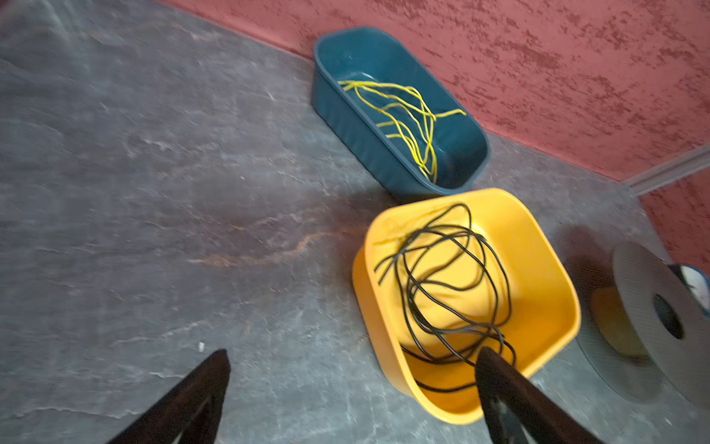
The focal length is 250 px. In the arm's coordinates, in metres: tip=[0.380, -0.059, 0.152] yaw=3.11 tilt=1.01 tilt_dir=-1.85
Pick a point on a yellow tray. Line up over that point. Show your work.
Yellow tray: at (541, 329)
Where the gripper would land: (288, 366)
Gap right in the picture ~ 0.244 m
Gap up in the picture ~ 0.030 m
Picture right, in the arm's axes = (cos(yaw), sin(yaw)) = (cos(3.11), sin(3.11)) = (-1.000, 0.032)
Picture up, in the arm's axes = (-sin(yaw), cos(yaw)) = (-0.032, -1.000)
Move = gap right * picture right + gap up * picture up = 0.244 * (-1.000, 0.032) + 0.030 * (-0.032, -1.000) = (-0.245, -0.022) m
New position = tip + move = (0.380, -0.059) + (-0.245, -0.022) = (0.135, -0.081) m
Length of the move = sqrt((-0.245)**2 + (-0.022)**2) = 0.246 m
Lined up before moving (within 0.02 m)? 0.246 >= 0.02, so no
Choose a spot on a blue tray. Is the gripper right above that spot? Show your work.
Blue tray: at (358, 53)
Where the gripper would land: (288, 366)
Gap right in the picture ~ 0.053 m
Gap up in the picture ~ 0.382 m
Picture right, in the arm's axes = (cos(yaw), sin(yaw)) = (cos(3.11), sin(3.11)) = (-1.000, 0.032)
Picture up, in the arm's axes = (-sin(yaw), cos(yaw)) = (-0.032, -1.000)
Move = gap right * picture right + gap up * picture up = 0.053 * (-1.000, 0.032) + 0.382 * (-0.032, -1.000) = (-0.065, -0.380) m
New position = tip + move = (0.380, -0.059) + (-0.065, -0.380) = (0.315, -0.439) m
Length of the move = sqrt((-0.065)**2 + (-0.380)**2) = 0.386 m
Lined up (within 0.02 m)? 0.386 >= 0.02, so no
